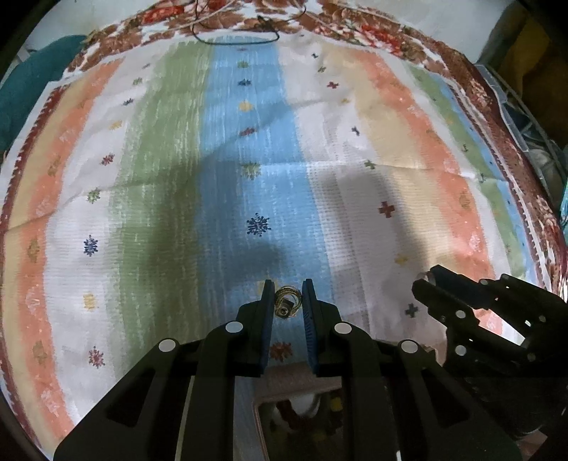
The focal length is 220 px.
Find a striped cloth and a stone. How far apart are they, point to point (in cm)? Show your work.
Striped cloth: pixel (249, 142), depth ≈ 22.6 cm
Stone: pixel (287, 301), depth ≈ 11.8 cm
Difference across the image ≈ 14.7 cm
Depth difference = 22.6 - 11.8 = 10.8 cm
Straight-line distance = √(difference across the image² + depth difference²) = √(14.7² + 10.8²) = 18.2 cm
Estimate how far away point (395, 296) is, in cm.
19.9
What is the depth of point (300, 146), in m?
0.234
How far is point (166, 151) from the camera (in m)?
0.209
